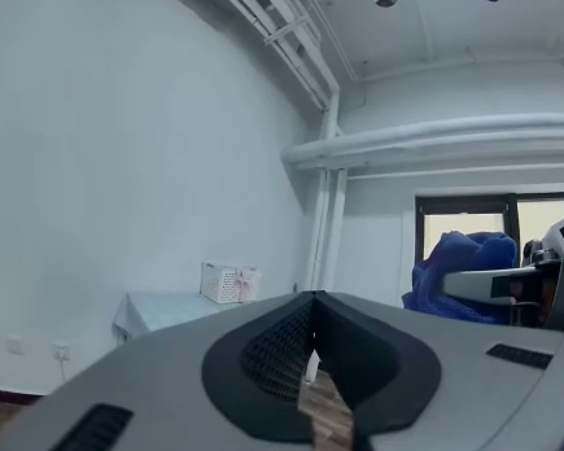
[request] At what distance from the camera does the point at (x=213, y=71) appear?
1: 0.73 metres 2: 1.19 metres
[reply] 2
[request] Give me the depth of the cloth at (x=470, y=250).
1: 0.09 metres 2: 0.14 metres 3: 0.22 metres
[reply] 2
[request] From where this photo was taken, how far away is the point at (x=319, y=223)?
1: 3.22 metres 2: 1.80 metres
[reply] 2
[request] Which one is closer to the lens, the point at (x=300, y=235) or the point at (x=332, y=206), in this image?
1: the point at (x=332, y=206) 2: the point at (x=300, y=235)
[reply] 1
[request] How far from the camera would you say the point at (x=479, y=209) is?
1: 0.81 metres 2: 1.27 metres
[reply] 2
